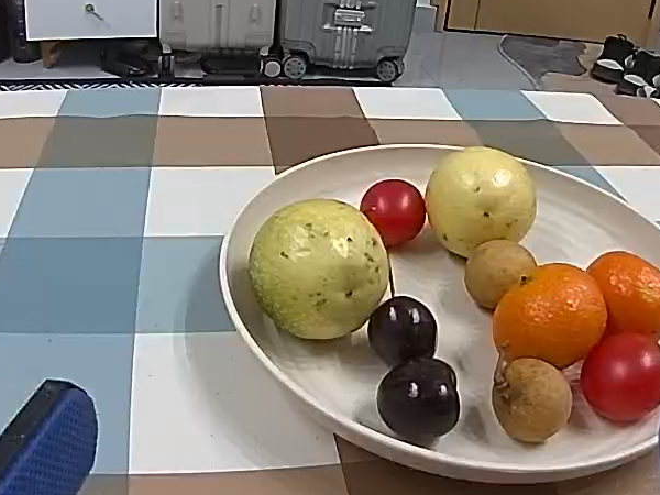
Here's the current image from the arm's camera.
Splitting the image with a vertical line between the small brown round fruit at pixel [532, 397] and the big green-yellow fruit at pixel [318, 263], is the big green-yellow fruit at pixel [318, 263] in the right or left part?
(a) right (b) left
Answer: b
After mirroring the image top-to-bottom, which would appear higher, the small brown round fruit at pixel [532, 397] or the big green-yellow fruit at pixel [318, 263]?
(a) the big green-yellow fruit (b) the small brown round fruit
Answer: b
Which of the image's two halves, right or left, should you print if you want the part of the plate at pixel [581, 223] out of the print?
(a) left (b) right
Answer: a
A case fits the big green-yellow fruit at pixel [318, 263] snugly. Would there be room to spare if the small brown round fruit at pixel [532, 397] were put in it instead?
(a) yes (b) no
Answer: a
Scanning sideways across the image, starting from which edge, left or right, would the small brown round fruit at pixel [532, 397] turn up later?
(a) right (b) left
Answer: b
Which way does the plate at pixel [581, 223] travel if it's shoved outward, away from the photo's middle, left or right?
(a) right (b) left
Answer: a
